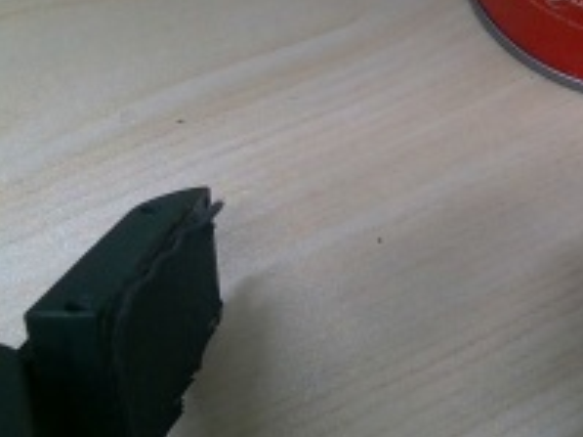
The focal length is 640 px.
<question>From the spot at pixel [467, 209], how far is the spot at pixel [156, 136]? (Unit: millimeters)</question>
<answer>60 mm</answer>
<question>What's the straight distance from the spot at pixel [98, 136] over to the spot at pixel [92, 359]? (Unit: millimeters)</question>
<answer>73 mm</answer>
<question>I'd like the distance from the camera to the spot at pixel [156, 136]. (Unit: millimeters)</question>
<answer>126 mm</answer>
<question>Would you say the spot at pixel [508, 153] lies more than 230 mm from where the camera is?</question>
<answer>no</answer>
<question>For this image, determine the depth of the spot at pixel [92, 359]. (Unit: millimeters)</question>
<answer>63 mm</answer>
